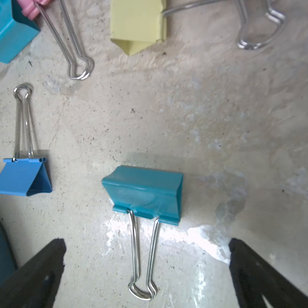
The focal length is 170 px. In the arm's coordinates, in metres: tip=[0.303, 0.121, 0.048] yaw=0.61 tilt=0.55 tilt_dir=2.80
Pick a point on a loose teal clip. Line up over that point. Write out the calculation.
Loose teal clip: pixel (143, 191)
Spot straight below the gripper: (163, 224)
Gap right in the image ≈ -0.007 m
Gap up in the image ≈ 0.028 m
Image right, in the arm's axes = (cos(yaw), sin(yaw)) = (cos(0.61), sin(0.61)) = (0.820, 0.573)
Image up, in the arm's axes = (-sin(yaw), cos(yaw)) = (-0.573, 0.820)
Move = gap right · image right + gap up · image up = -0.007 · (0.820, 0.573) + 0.028 · (-0.573, 0.820) = (-0.022, 0.019) m
Target = tip + move = (0.303, 0.121) + (-0.022, 0.019) = (0.281, 0.140) m
Distance to move = √((-0.022)² + 0.019²) = 0.029 m
Lined up to begin with (within 0.02 m)? 0.029 ≥ 0.02, so no
